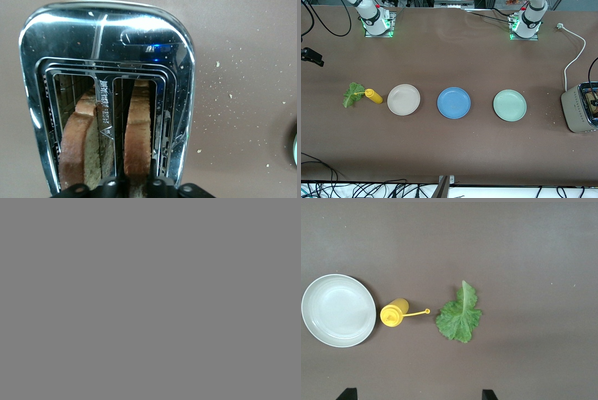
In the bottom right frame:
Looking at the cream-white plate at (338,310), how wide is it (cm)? Maybe 20 cm.
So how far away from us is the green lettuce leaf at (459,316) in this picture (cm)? I'd estimate 57 cm.
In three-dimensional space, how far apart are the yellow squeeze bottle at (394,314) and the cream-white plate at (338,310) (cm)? I get 23 cm.
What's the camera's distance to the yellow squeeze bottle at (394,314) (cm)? The depth is 44 cm.
